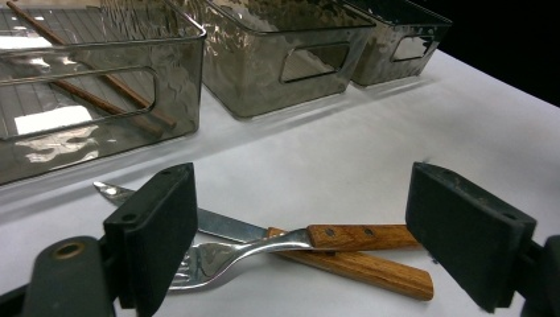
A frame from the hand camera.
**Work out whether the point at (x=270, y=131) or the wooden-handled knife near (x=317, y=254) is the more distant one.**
Out of the point at (x=270, y=131) and the wooden-handled knife near (x=317, y=254), the one further from the camera is the point at (x=270, y=131).

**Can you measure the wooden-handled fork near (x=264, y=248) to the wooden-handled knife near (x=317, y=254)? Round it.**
The actual distance between the wooden-handled fork near (x=264, y=248) and the wooden-handled knife near (x=317, y=254) is close to 3 cm.

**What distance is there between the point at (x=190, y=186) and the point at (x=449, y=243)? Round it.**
The Euclidean distance from the point at (x=190, y=186) to the point at (x=449, y=243) measures 8 cm.

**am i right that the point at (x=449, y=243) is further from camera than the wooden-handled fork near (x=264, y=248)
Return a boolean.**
False

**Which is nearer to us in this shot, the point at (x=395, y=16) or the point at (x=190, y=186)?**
Between the point at (x=190, y=186) and the point at (x=395, y=16), the nearer to the camera turns out to be the point at (x=190, y=186).

